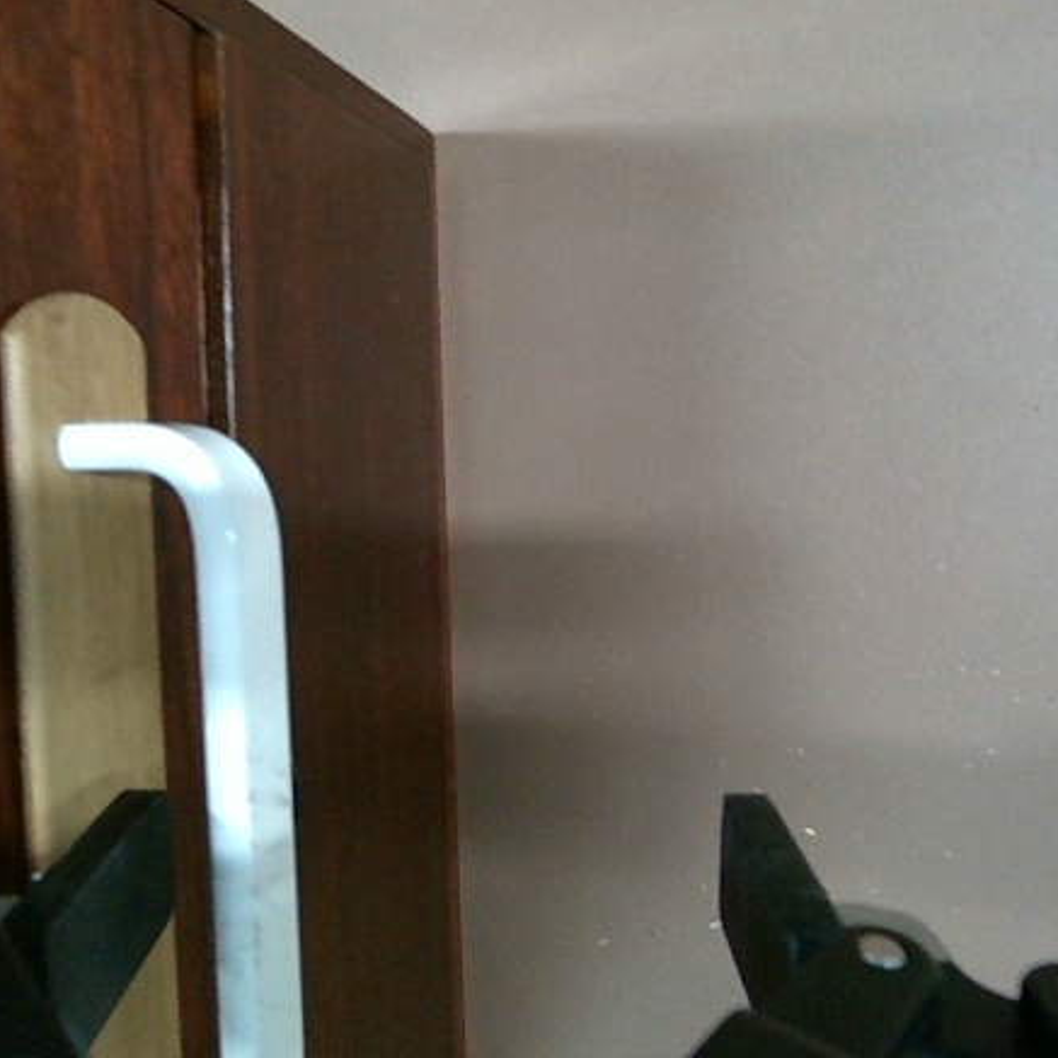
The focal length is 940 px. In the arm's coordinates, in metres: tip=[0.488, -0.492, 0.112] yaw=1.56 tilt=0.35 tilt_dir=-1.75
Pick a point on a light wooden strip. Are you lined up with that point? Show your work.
Light wooden strip: pixel (73, 361)
Spot straight below the gripper: (611, 681)
Error right in the picture ~ -0.046 m
Error up in the picture ~ 0.084 m
Picture right, in the arm's axes = (cos(yaw), sin(yaw)) = (cos(1.56), sin(1.56)) = (0.011, 1.000)
Picture up, in the arm's axes = (-sin(yaw), cos(yaw)) = (-1.000, 0.011)
Move = error right * picture right + error up * picture up = -0.046 * (0.011, 1.000) + 0.084 * (-1.000, 0.011) = (-0.085, -0.045) m
New position = tip + move = (0.488, -0.492) + (-0.085, -0.045) = (0.403, -0.537) m
Distance to move = sqrt((-0.085)**2 + (-0.045)**2) = 0.096 m
Lined up (within 0.02 m)? 0.096 >= 0.02, so no
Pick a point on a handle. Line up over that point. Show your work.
Handle: pixel (219, 483)
Spot straight below the gripper: (611, 681)
Error right in the picture ~ -0.021 m
Error up in the picture ~ 0.065 m
Picture right, in the arm's axes = (cos(yaw), sin(yaw)) = (cos(1.56), sin(1.56)) = (0.011, 1.000)
Picture up, in the arm's axes = (-sin(yaw), cos(yaw)) = (-1.000, 0.011)
Move = error right * picture right + error up * picture up = -0.021 * (0.011, 1.000) + 0.065 * (-1.000, 0.011) = (-0.065, -0.020) m
New position = tip + move = (0.488, -0.492) + (-0.065, -0.020) = (0.423, -0.512) m
Distance to move = sqrt((-0.065)**2 + (-0.020)**2) = 0.068 m
Lined up already (within 0.02 m)? 0.068 >= 0.02, so no
